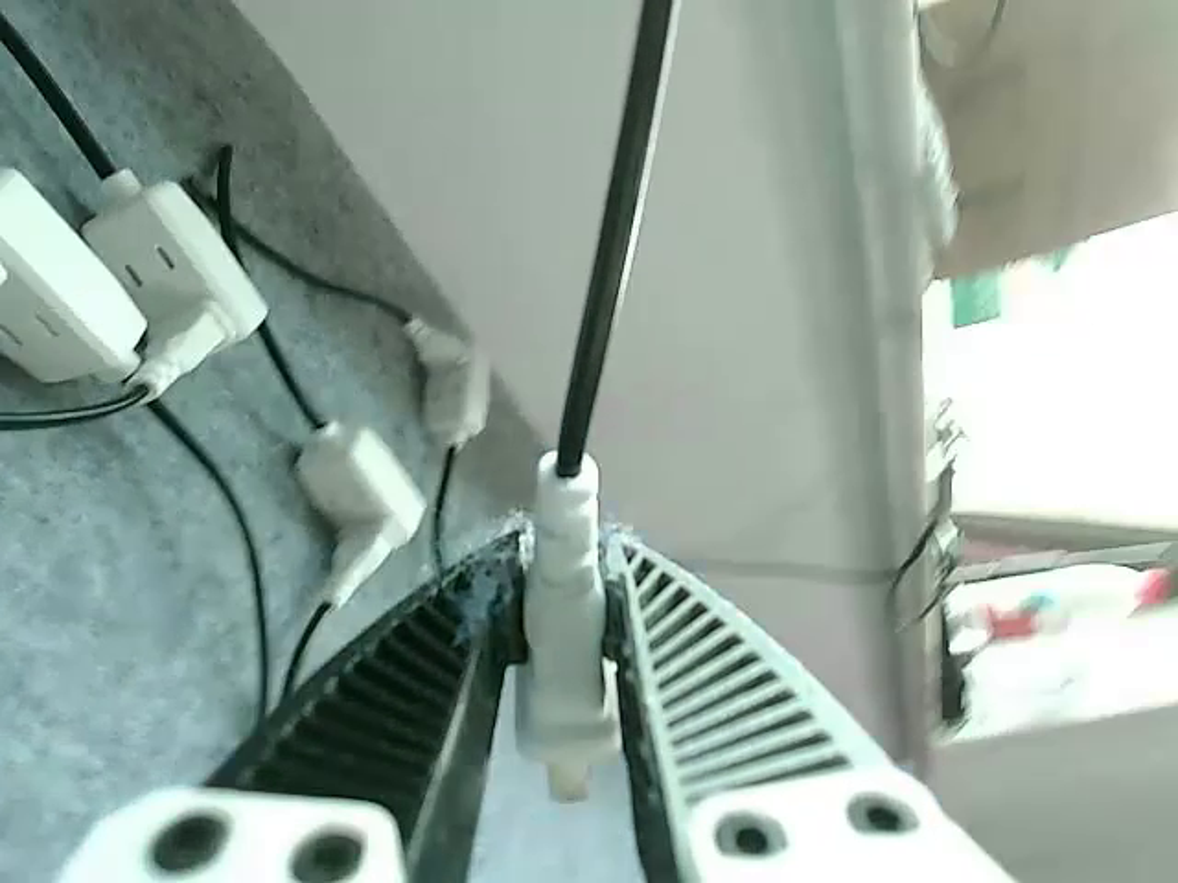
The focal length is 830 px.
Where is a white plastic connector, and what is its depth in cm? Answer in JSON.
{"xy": [565, 690], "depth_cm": 11.8}
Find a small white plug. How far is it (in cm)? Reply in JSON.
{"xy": [455, 405], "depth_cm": 41.7}
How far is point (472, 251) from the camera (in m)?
0.461
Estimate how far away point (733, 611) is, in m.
0.106
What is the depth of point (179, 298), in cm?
25.0
